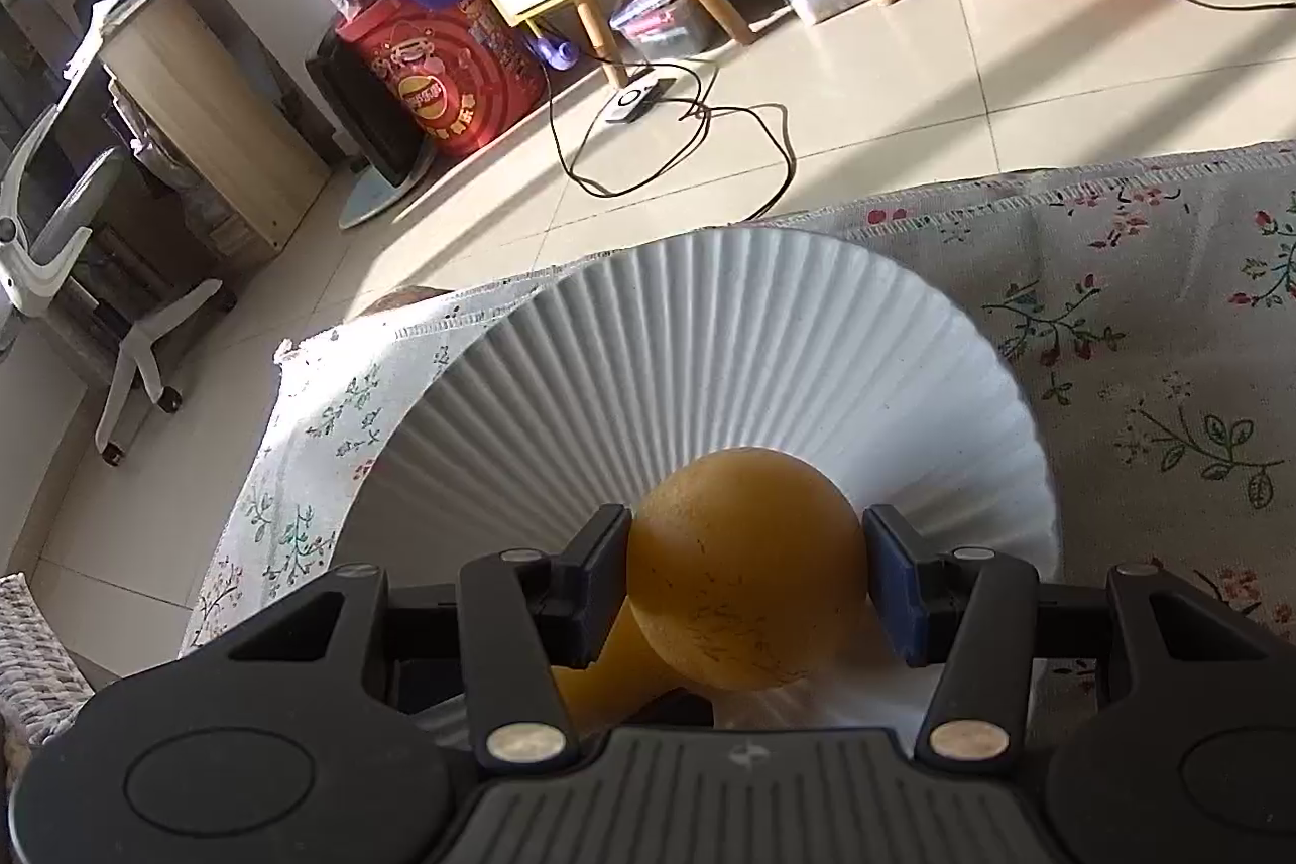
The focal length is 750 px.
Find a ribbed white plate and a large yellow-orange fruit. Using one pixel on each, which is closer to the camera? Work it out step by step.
Ribbed white plate: at (665, 353), depth: about 22.2 cm
Large yellow-orange fruit: at (743, 544), depth: about 12.4 cm
Depths: 12.4 < 22.2
Closer: large yellow-orange fruit
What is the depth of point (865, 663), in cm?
14.5
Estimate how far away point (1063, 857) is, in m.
0.041
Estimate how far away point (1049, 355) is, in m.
0.190
